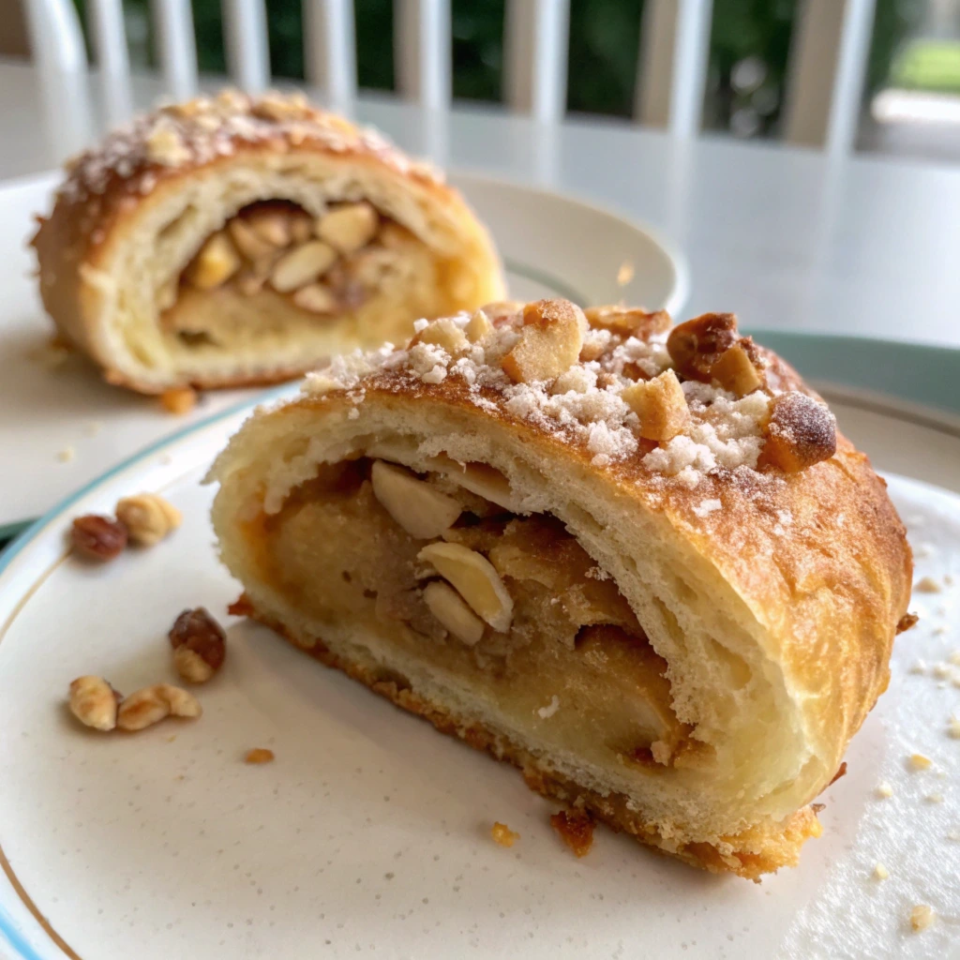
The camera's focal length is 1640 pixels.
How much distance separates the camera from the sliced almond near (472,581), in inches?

Approximately 9.3 inches.

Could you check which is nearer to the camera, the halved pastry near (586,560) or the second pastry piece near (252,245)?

The halved pastry.

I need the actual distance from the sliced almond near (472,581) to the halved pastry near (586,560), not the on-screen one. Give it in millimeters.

Approximately 19 millimeters.

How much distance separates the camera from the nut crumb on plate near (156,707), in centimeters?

Approximately 23.7 centimeters.

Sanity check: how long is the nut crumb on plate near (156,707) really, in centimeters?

Approximately 1.2 centimeters.

